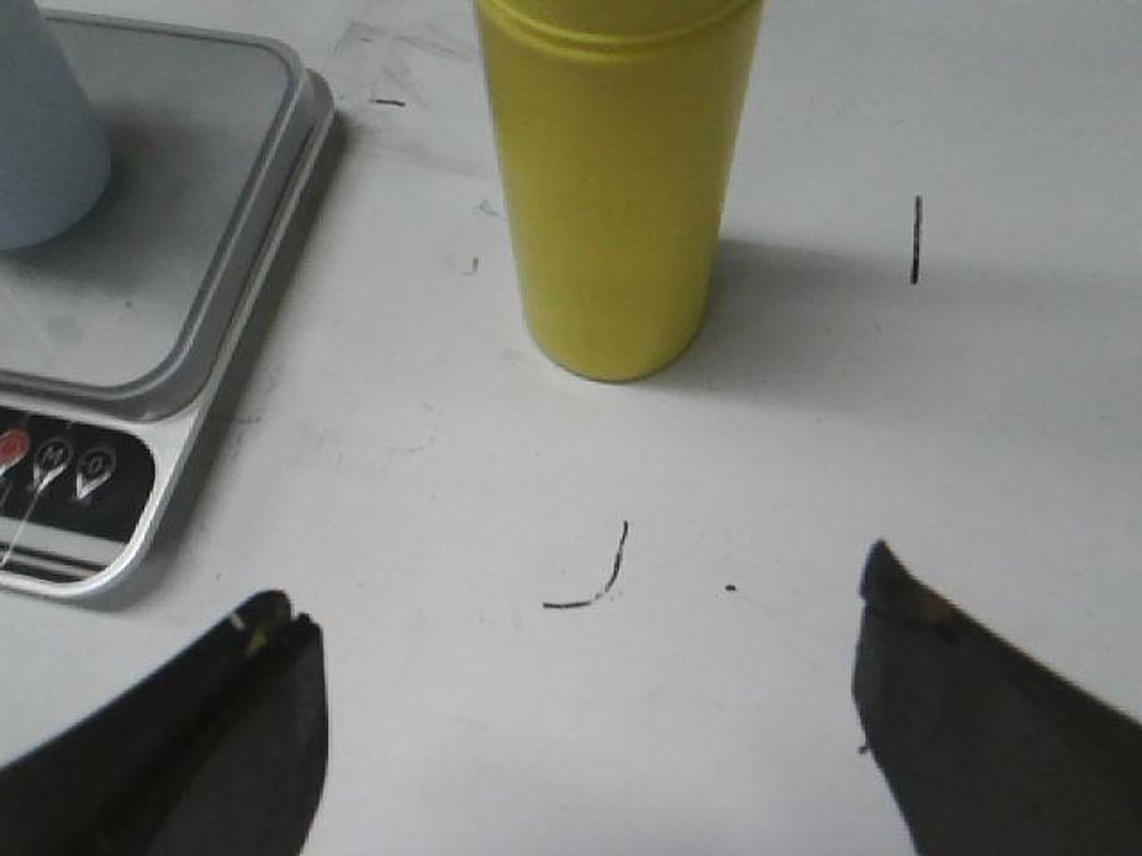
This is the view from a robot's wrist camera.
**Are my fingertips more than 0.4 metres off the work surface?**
no

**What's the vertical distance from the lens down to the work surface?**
0.264 metres

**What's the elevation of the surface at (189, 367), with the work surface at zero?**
0.031 metres

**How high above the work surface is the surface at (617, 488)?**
0.000 metres

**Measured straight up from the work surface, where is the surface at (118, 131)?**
0.038 metres

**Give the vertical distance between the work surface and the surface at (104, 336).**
0.035 metres

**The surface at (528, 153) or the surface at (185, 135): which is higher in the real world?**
the surface at (528, 153)

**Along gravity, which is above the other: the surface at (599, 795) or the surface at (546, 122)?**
the surface at (546, 122)

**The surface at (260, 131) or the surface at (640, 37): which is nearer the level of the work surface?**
the surface at (260, 131)

